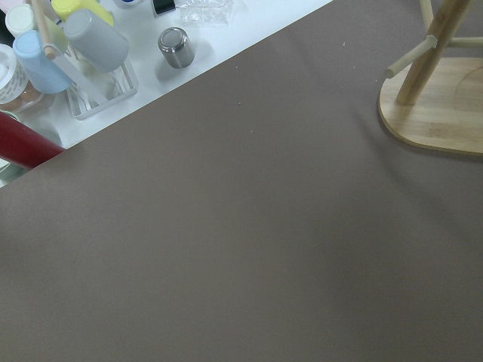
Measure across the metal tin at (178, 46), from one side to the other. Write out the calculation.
Actual span ≈ 5.3 cm
Opposite edges: (163, 54), (189, 41)
Span in the image = sqrt((189 - 163)^2 + (54 - 41)^2) = 29 px
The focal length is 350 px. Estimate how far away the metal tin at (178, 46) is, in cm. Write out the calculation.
Distance = focal length * actual span / span in the image = 350 * 5.3 / 29 = 64.0 cm
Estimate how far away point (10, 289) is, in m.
0.49
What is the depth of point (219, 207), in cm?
47.7
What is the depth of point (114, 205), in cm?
50.6
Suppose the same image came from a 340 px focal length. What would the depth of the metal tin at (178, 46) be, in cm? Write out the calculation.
Distance = focal length * actual span / span in the image = 340 * 5.3 / 29 = 62.1 cm
